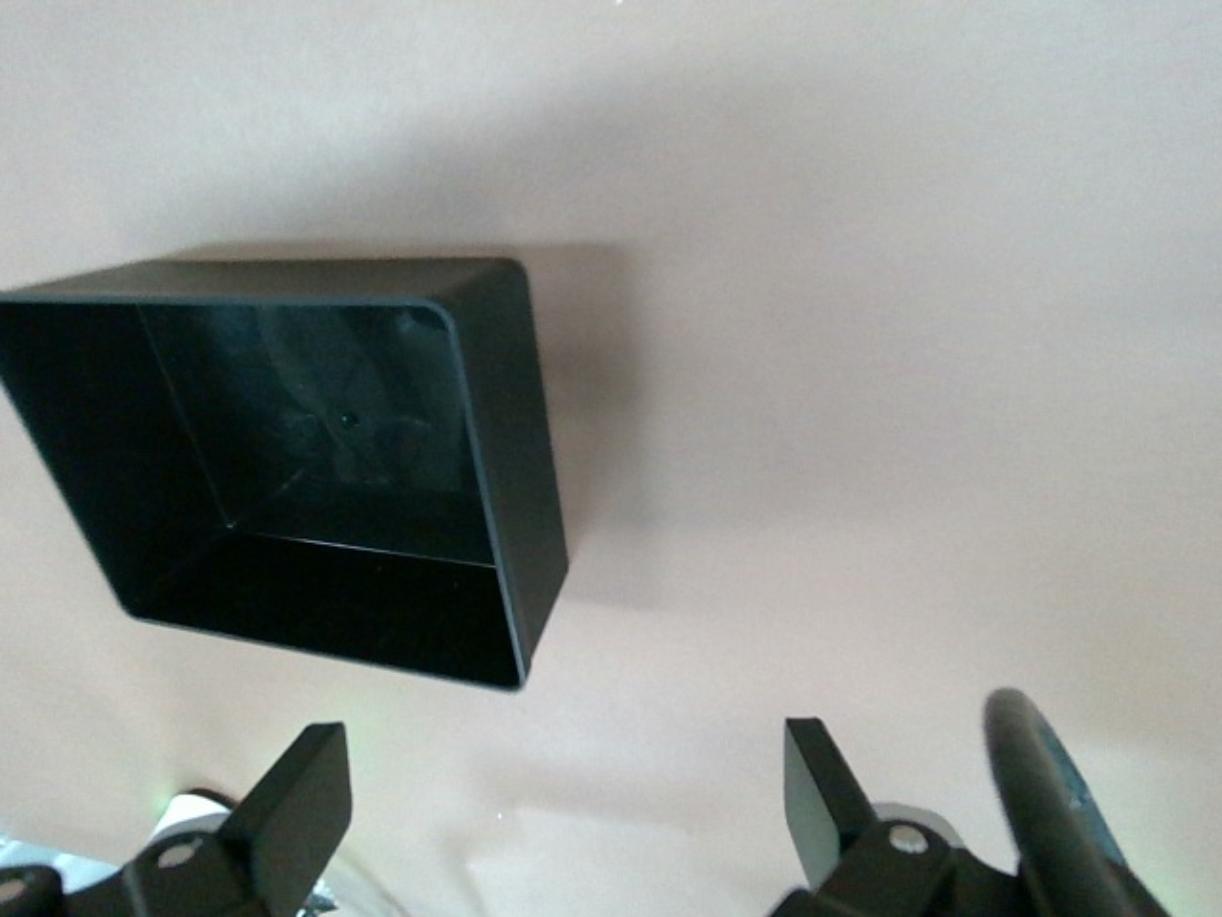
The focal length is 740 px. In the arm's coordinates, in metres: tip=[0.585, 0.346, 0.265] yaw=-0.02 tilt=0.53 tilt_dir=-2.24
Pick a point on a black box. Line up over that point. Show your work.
Black box: at (294, 449)
Going straight down, the gripper lands at: (764, 321)
Gap right in the picture ≈ -0.289 m
Gap up in the picture ≈ -0.103 m
Picture right, in the arm's axes = (cos(yaw), sin(yaw)) = (cos(-0.02), sin(-0.02)) = (1.000, -0.020)
Picture up, in the arm's axes = (-sin(yaw), cos(yaw)) = (0.020, 1.000)
Move = gap right × picture right + gap up × picture up = -0.289 × (1.000, -0.020) + (-0.103) × (0.020, 1.000) = (-0.291, -0.097) m
New position = tip + move = (0.585, 0.346) + (-0.291, -0.097) = (0.294, 0.249) m
Distance to move = √((-0.291)² + (-0.097)²) = 0.307 m
Lined up already (within 0.02 m)? 0.307 ≥ 0.02, so no
